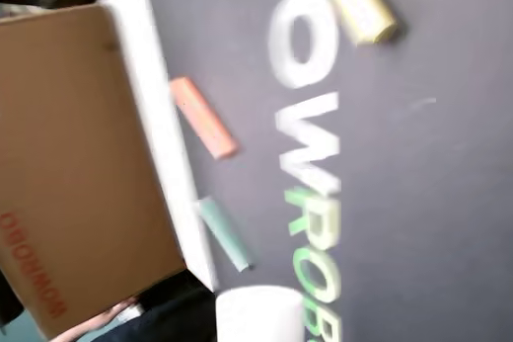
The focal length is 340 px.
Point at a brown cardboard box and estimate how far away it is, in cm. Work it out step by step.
Position in the image: (64, 203)
Edge pixels: (10, 20), (96, 313)
Span in the image = √((96 - 10)² + (313 - 20)²) = 305 px
Real span ≈ 39.2 cm
Distance from the camera = focal length · real span / span in the image = 340 · 39.2 / 305 = 43.7 cm
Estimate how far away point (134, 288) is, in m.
0.55
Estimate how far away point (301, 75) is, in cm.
16.2
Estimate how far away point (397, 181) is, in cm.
14.0
